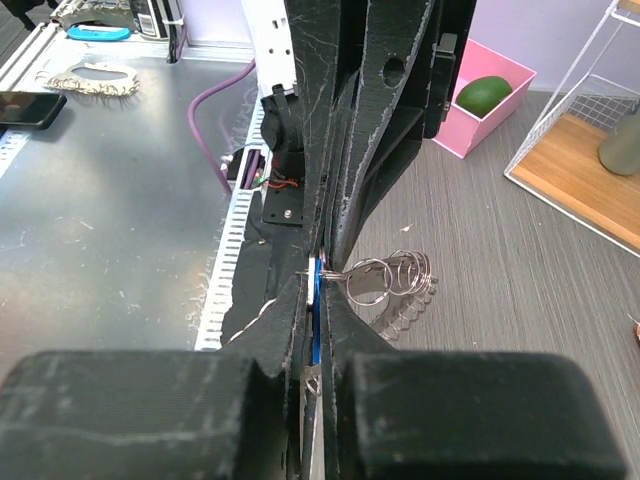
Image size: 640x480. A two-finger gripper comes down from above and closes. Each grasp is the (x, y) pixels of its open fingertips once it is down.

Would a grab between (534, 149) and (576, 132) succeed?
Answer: No

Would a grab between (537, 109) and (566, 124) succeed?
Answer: Yes

